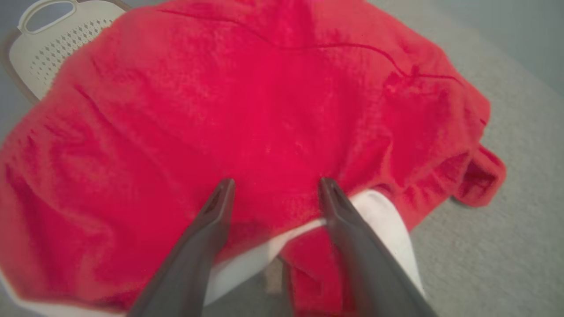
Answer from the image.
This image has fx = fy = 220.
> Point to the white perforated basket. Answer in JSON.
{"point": [48, 39]}
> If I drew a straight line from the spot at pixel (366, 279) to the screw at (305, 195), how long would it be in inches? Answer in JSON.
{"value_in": null}
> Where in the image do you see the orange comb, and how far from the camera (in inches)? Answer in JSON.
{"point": null, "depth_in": null}
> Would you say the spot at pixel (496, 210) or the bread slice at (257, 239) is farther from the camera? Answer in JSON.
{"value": null}
